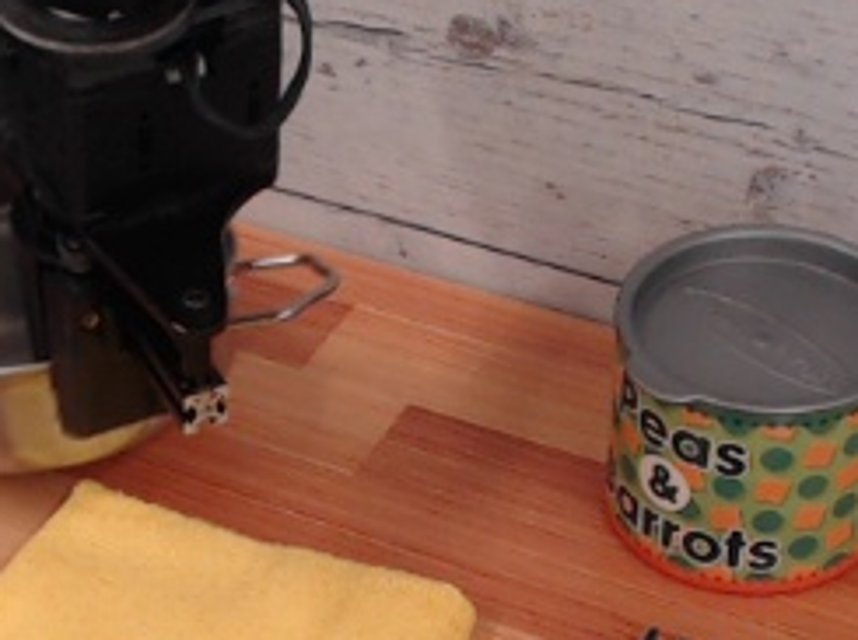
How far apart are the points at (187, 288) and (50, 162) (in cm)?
4.4
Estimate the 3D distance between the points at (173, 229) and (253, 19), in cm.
4.5
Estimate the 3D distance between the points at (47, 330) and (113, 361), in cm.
2.9
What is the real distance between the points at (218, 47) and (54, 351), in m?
0.094
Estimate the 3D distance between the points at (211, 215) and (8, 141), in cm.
7.4
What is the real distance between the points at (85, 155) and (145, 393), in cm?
7.4
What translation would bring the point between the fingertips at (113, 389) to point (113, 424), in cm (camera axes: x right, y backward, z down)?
0.1, 0.8, 0.9
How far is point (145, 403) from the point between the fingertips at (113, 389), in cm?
1.2
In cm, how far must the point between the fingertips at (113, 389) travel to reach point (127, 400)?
1.3
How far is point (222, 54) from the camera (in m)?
0.418
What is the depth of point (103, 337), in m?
0.450
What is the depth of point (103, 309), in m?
0.444
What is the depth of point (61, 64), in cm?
41.0
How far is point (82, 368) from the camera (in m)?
0.457
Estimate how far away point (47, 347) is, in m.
0.482
